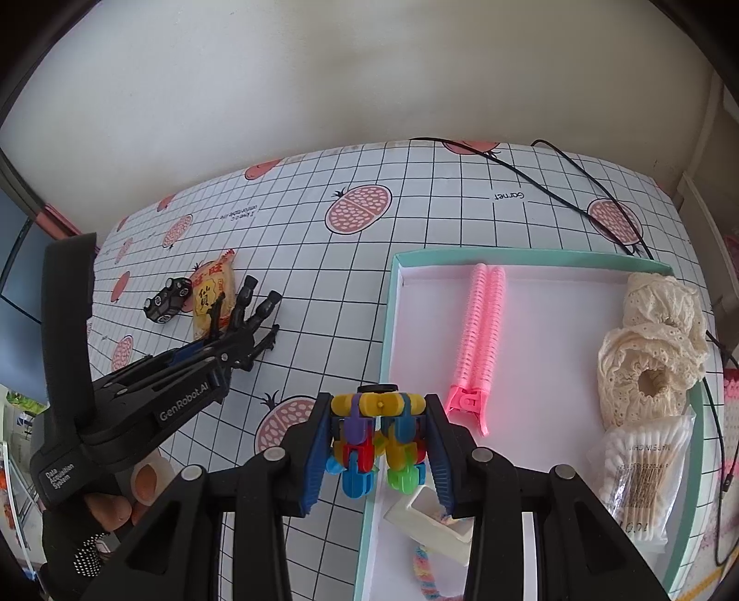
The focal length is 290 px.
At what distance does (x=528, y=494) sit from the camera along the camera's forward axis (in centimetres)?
6.2

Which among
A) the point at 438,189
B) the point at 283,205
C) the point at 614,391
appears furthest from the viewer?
the point at 283,205

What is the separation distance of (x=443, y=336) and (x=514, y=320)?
0.051 m

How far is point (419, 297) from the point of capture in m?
0.201

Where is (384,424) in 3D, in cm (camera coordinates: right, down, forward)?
(0.4, 3.6, 10.0)

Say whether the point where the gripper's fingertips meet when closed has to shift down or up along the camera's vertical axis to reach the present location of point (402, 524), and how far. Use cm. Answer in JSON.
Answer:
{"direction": "down", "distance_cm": 5.9}

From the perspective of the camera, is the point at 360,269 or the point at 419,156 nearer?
the point at 360,269

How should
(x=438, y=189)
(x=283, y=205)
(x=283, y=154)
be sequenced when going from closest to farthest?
(x=438, y=189) < (x=283, y=205) < (x=283, y=154)

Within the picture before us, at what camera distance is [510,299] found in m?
0.183

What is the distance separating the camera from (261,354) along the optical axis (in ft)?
0.729

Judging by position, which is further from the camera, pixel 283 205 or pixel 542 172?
pixel 283 205

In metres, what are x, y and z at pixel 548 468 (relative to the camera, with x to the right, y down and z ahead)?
(0.107, 0.087, 0.134)

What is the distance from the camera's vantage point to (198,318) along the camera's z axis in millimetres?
225

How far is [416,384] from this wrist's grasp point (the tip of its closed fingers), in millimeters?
55

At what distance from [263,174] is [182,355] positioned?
0.970ft

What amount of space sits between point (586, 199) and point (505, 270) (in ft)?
0.512

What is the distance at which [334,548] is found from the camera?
0.148m

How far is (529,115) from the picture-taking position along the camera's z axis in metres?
0.256

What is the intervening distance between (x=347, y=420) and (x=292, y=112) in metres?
0.451

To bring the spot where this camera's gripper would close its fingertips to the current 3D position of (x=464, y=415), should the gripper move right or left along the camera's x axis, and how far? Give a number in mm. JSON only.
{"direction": "right", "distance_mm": 53}

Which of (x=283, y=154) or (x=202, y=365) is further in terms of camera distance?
(x=283, y=154)

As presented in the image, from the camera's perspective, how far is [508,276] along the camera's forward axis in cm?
18.4

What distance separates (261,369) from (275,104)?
39.8cm

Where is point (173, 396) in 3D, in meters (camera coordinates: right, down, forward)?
(-0.088, 0.031, 0.099)

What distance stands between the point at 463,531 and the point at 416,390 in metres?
0.093

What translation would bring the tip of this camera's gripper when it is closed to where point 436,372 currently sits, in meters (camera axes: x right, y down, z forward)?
(0.039, -0.007, 0.049)

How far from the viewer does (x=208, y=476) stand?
65mm
